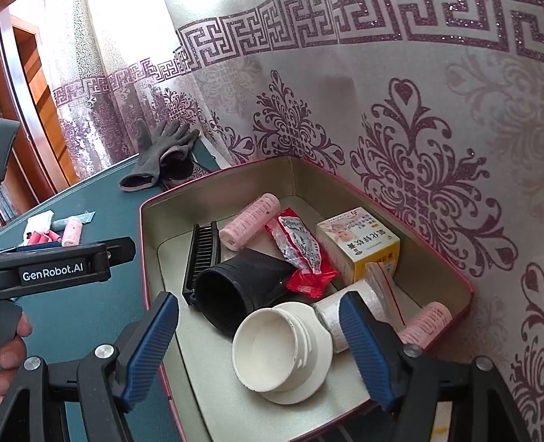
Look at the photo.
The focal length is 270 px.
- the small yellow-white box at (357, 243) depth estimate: 18.8cm
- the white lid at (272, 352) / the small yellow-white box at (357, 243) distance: 9.5cm
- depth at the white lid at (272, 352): 14.6cm
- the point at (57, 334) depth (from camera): 21.1cm
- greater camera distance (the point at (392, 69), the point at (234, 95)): the point at (234, 95)
